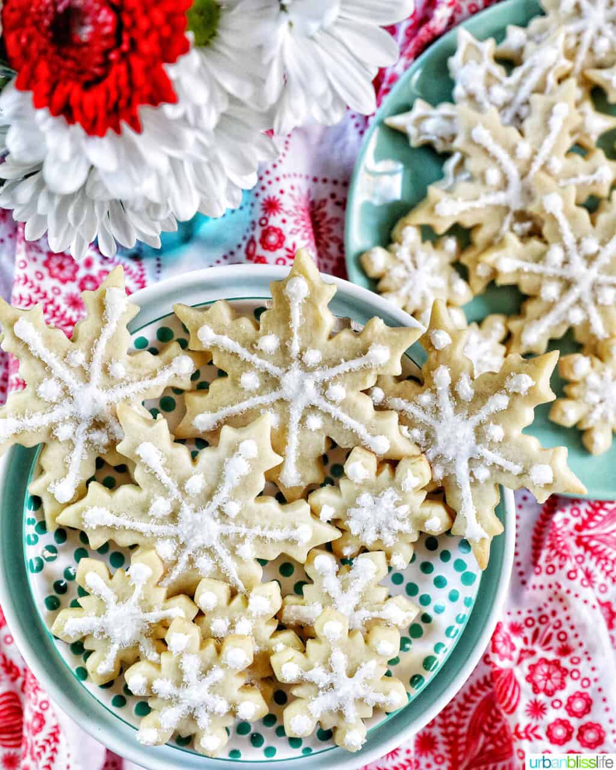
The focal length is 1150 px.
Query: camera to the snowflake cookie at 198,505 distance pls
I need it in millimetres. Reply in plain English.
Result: The distance from the camera to the snowflake cookie at 198,505 is 403 millimetres.
